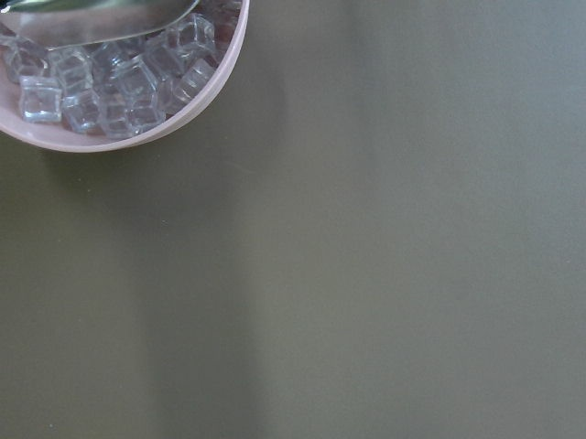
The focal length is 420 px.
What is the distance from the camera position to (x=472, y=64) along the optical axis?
0.33 metres

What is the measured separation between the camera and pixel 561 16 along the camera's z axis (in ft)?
1.06

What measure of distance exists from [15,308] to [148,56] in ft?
0.80

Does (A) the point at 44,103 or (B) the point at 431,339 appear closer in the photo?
(A) the point at 44,103

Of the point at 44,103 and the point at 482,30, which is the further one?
the point at 482,30

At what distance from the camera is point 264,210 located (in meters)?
0.34

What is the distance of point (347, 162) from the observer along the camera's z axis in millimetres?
337

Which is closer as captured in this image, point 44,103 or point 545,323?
point 44,103

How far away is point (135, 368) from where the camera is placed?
35.3cm

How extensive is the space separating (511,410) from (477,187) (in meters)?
0.18

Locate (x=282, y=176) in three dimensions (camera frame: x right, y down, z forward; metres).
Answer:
(-0.009, -0.034, 0.341)

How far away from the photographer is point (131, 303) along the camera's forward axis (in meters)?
0.35

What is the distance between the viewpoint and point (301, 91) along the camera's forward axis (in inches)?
13.28

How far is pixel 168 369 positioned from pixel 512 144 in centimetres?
33.0

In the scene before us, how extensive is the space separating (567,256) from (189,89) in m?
0.31

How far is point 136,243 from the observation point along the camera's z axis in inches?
13.74

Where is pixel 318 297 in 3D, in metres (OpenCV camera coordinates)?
(0.019, 0.064, 0.342)

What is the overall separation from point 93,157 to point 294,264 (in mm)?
187

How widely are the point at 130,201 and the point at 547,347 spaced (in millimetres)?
354

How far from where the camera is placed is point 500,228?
0.33 meters

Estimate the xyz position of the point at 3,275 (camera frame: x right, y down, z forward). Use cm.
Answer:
(-24.5, 4.9, 35.6)

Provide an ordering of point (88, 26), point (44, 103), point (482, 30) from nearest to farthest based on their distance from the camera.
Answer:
point (88, 26), point (44, 103), point (482, 30)

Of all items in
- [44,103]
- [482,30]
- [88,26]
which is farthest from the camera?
[482,30]
